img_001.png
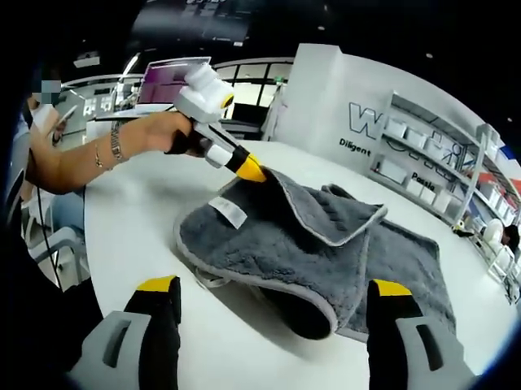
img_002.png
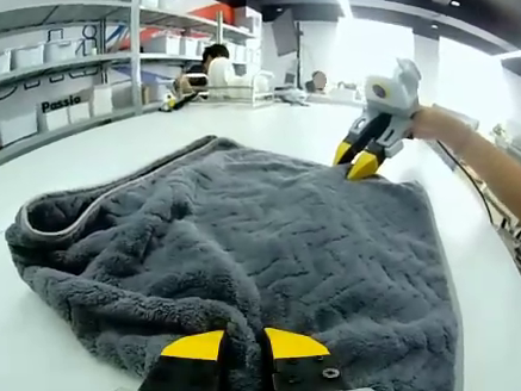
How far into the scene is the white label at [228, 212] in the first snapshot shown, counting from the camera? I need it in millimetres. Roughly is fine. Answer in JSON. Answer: {"answer_mm": 192}
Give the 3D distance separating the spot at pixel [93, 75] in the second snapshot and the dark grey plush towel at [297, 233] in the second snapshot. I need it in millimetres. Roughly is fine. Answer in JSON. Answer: {"answer_mm": 3035}
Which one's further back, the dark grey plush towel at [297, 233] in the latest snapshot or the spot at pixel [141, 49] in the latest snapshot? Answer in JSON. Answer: {"answer": "spot at pixel [141, 49] in the latest snapshot"}
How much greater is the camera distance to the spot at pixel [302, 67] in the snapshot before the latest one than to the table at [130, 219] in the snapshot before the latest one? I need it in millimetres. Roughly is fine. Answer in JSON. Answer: {"answer_mm": 2043}
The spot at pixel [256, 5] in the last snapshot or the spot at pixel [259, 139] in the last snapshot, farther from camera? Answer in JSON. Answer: {"answer": "spot at pixel [256, 5] in the last snapshot"}
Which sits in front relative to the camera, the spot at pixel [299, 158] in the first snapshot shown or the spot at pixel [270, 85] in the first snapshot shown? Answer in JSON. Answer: {"answer": "spot at pixel [299, 158] in the first snapshot shown"}
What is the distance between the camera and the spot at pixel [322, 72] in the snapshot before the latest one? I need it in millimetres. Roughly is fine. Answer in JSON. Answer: {"answer_mm": 2105}
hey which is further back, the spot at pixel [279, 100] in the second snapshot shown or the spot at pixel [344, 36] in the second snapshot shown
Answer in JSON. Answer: {"answer": "spot at pixel [344, 36] in the second snapshot shown"}
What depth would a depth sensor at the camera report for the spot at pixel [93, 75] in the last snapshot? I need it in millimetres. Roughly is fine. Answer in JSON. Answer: {"answer_mm": 2137}
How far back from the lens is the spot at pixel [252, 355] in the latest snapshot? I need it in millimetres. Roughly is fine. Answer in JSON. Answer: {"answer_mm": 92}
